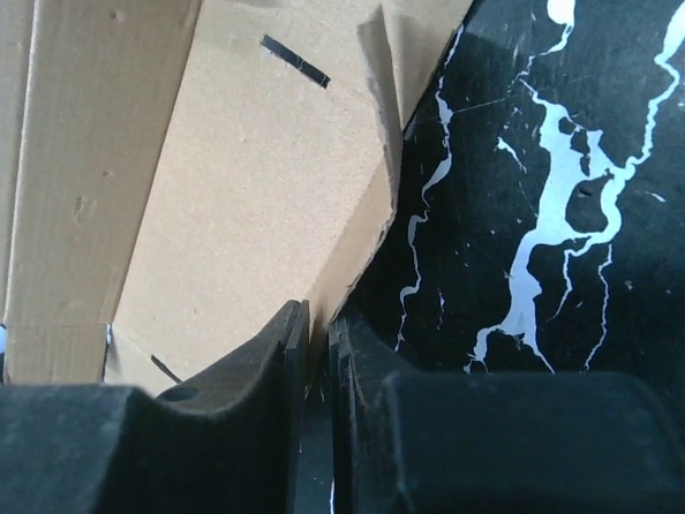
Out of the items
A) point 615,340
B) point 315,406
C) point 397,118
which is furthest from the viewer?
point 315,406

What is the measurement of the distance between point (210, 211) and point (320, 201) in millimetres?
57

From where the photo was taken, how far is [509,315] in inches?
5.04

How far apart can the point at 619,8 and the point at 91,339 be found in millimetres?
265

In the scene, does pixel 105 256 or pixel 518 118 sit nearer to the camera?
pixel 518 118

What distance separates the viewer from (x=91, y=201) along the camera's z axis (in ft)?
0.66

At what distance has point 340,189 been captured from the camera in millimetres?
154

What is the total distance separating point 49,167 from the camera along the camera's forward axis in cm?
18.2

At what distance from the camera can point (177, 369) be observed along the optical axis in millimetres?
231

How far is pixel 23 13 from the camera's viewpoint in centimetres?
15.0

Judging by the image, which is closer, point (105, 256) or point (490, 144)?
point (490, 144)

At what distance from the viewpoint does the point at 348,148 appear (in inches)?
5.85

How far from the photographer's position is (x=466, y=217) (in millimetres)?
131

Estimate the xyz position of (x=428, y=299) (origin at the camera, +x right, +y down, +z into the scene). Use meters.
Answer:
(0.028, 0.014, 0.146)

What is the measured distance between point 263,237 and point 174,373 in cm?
10.3

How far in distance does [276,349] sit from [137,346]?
0.580ft

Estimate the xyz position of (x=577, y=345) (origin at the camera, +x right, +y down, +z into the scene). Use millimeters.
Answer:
(61, 23, 117)

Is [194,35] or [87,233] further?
[87,233]

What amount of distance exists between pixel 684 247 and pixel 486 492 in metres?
0.10

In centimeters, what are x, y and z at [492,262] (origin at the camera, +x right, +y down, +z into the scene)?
(4.3, 0.1, 12.8)

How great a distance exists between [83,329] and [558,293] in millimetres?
231

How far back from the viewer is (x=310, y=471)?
21.1cm

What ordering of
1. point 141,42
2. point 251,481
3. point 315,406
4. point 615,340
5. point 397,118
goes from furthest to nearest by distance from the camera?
point 315,406 → point 141,42 → point 397,118 → point 615,340 → point 251,481
